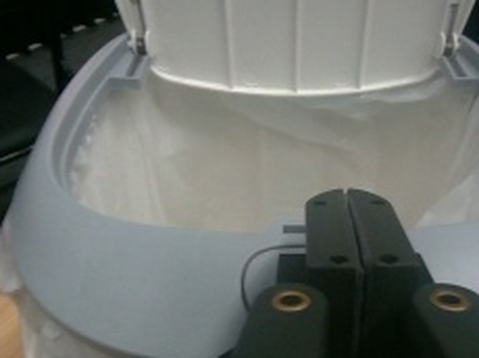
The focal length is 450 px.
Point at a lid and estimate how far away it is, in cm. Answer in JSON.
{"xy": [278, 30], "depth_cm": 21.1}
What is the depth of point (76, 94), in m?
0.170
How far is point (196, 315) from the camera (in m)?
0.105
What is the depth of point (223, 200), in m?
0.308
